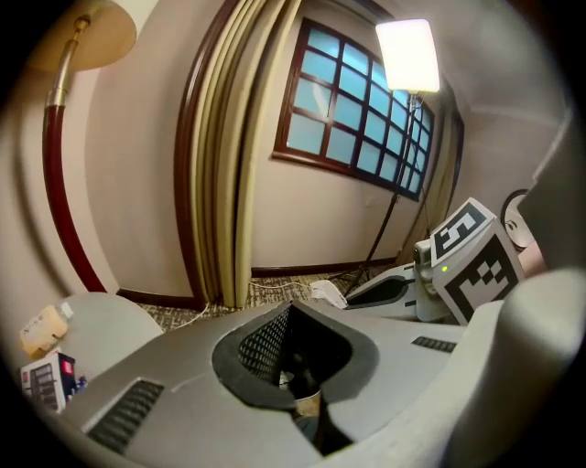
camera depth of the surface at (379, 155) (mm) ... 968
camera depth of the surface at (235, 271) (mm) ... 693
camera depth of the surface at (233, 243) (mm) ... 634
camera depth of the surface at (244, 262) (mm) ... 677
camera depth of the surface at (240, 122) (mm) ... 419
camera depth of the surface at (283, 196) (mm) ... 880
